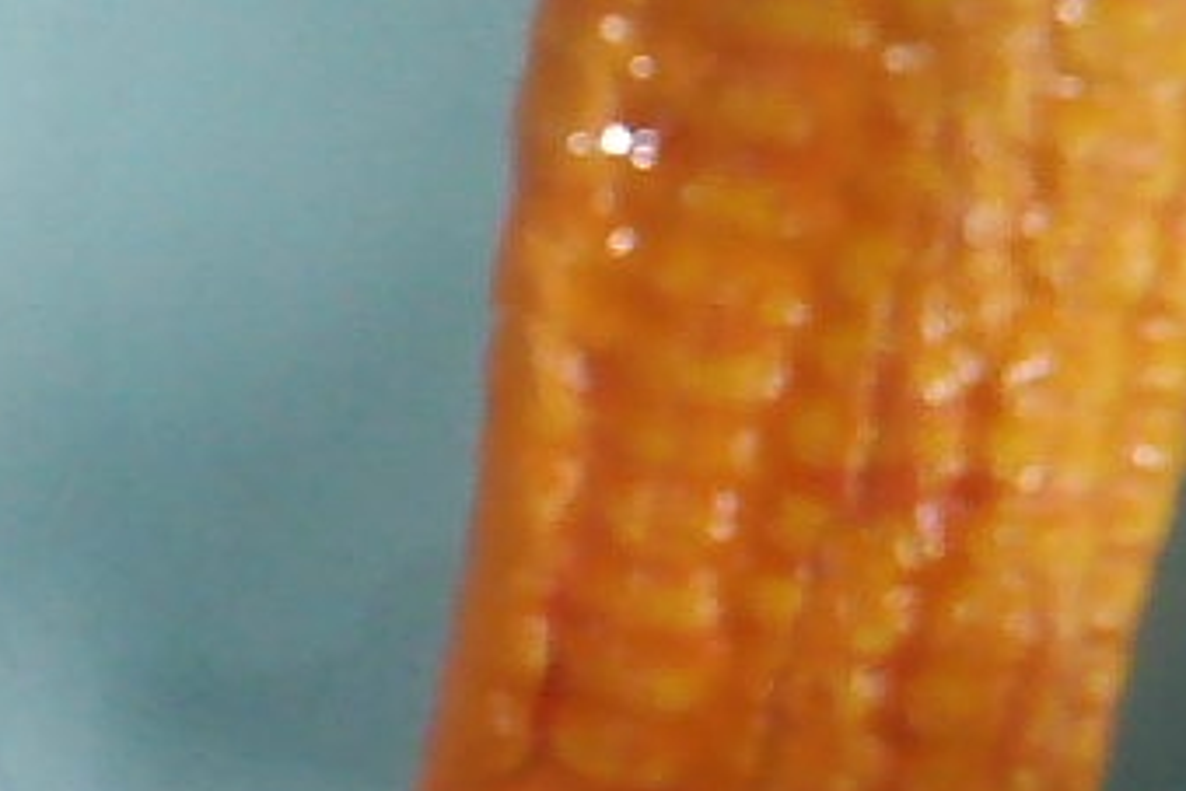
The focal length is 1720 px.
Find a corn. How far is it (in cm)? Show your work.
Location: (879, 239)
Opposite edges: (481, 496), (1140, 610)
Size in pixels = sqrt((1140 - 481)^2 + (610 - 496)^2) = 669 px
Real size ≈ 3.4 cm
Distance = focal length * real size / size in pixels = 1720 * 3.4 / 669 = 8.7 cm
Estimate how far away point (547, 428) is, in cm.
8.7
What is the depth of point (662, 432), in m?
0.09
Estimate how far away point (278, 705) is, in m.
0.16
